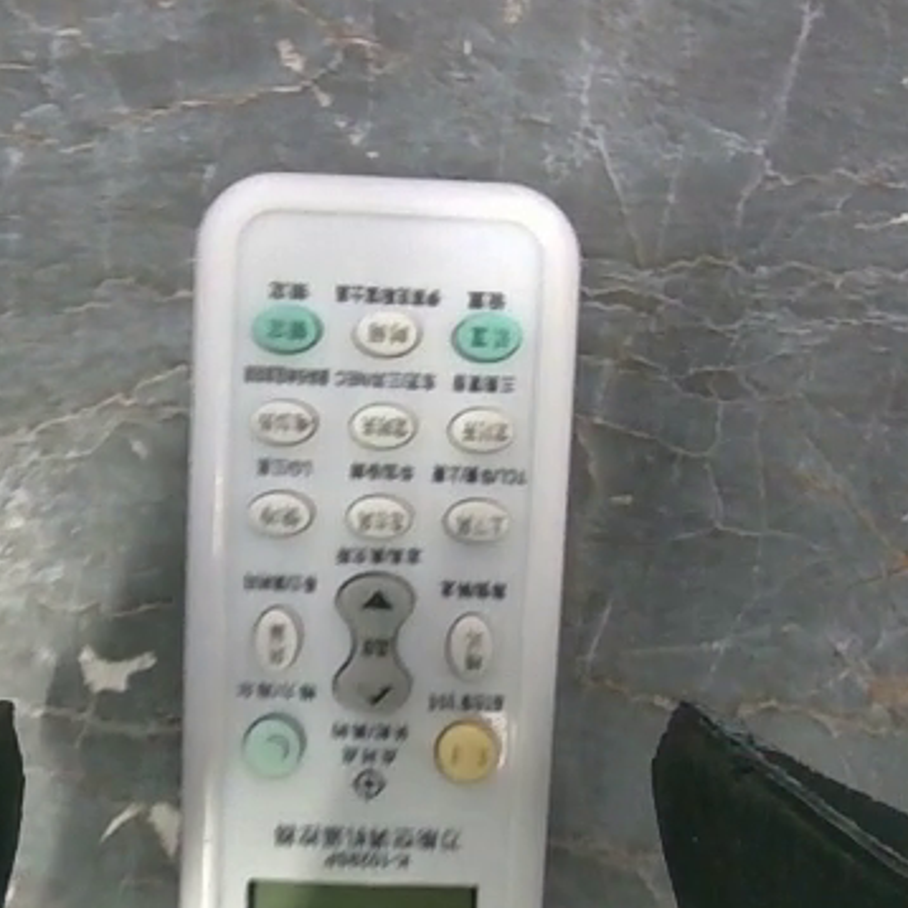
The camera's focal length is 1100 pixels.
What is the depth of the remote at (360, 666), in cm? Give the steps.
Real size ≈ 4.8 cm
Opposite edges: (186, 661), (553, 673)
Apparent size = √((553 − 186)² + (673 − 661)²) = 367 px
Distance from the camera = focal length × real size / apparent size = 1100 × 4.8 / 367 = 14.4 cm
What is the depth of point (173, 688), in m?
0.164
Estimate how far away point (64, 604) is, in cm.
16.2
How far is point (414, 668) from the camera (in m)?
0.143
